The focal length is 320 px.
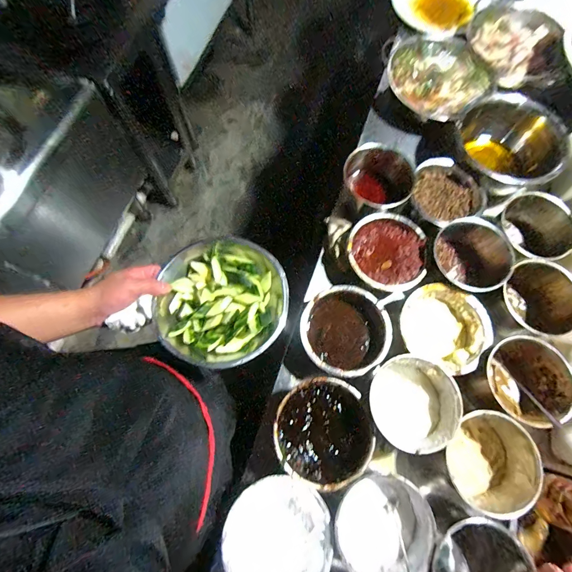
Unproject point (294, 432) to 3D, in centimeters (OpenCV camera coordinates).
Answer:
(1.5, 26.8, 58.6)

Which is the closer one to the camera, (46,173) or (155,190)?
(46,173)

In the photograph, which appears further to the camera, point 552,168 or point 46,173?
point 46,173

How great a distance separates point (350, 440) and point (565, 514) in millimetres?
360

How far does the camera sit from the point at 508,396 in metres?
0.653

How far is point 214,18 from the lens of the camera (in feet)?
4.345

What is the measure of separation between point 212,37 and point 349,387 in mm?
1564

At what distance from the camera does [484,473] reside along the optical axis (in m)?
0.600

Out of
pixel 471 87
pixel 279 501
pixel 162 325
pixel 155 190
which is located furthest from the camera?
pixel 155 190

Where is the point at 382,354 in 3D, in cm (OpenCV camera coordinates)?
(18.2, 12.9, 60.2)

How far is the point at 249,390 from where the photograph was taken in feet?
2.110

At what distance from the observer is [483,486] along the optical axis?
59.1 cm

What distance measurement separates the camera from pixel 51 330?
43.5cm

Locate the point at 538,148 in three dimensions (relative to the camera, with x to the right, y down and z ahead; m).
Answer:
(0.573, -0.313, 0.727)

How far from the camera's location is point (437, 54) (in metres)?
0.858

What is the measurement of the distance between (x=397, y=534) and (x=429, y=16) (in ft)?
4.392

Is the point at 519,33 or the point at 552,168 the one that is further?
the point at 519,33

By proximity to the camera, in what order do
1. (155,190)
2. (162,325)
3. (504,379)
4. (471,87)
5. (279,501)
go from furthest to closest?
(155,190) → (471,87) → (504,379) → (279,501) → (162,325)

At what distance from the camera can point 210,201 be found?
5.269 feet

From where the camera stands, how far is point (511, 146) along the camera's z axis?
30.01 inches

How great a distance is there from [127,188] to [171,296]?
2.700 ft

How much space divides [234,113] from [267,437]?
1.619m

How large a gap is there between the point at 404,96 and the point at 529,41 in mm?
438
